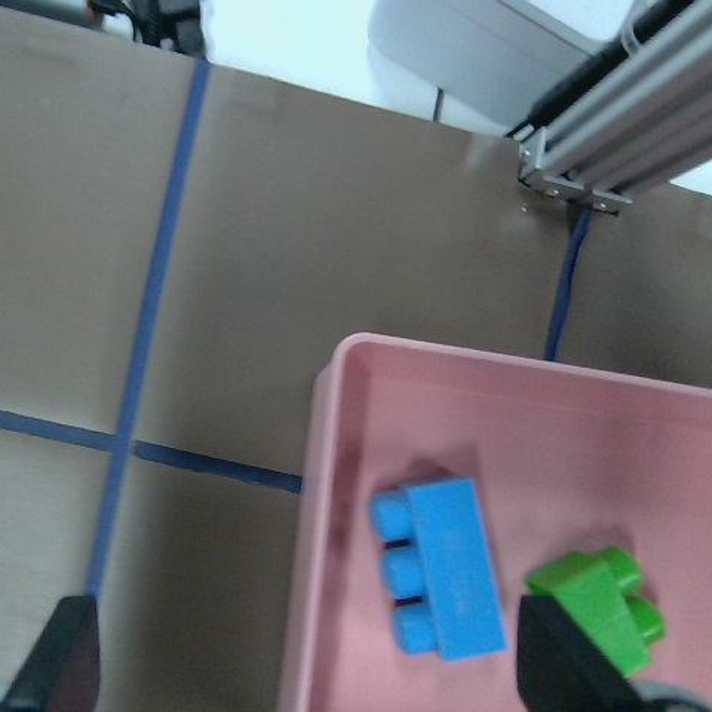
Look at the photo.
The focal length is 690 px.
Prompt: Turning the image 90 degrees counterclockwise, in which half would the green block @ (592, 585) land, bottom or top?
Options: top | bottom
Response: top

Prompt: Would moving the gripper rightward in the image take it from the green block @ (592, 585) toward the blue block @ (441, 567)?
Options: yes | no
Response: no

